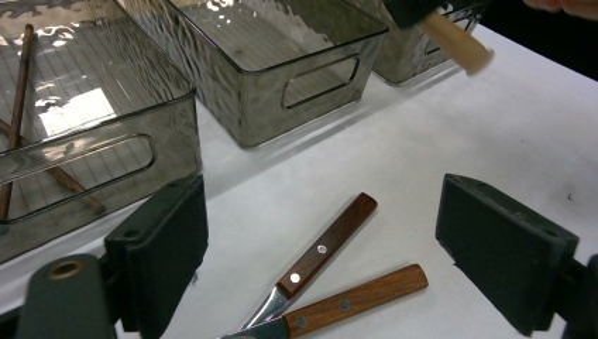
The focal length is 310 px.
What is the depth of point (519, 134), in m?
0.325
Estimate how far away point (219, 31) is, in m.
0.366
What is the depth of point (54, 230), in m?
0.182
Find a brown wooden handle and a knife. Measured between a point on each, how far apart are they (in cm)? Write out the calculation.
Brown wooden handle: at (401, 283), depth ≈ 19.4 cm
Knife: at (295, 278), depth ≈ 18.7 cm
Gap in the image plane ≈ 6.7 cm
Depth gap = 19.4 - 18.7 = 0.7 cm
Total distance = sqrt(gap in the image plane^2 + depth gap^2) = sqrt(6.7^2 + 0.7^2) = 6.7 cm
